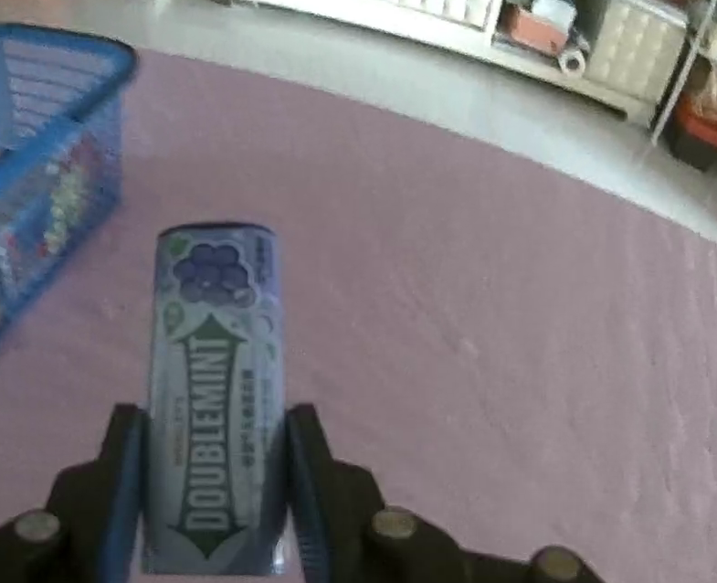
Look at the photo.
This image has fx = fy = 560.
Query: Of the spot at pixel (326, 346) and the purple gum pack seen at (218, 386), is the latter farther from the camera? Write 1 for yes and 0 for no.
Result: 0
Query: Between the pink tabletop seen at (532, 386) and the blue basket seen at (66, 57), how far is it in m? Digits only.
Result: 0.424
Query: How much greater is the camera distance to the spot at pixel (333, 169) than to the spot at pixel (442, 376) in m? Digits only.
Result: 0.113
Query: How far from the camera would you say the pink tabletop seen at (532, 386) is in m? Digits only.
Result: 0.392
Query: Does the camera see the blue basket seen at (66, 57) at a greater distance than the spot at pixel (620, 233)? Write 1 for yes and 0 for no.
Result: 0
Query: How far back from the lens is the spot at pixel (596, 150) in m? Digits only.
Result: 1.495
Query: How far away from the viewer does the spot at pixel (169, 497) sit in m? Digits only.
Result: 0.099
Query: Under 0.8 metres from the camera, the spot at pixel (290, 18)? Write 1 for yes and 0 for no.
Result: 0
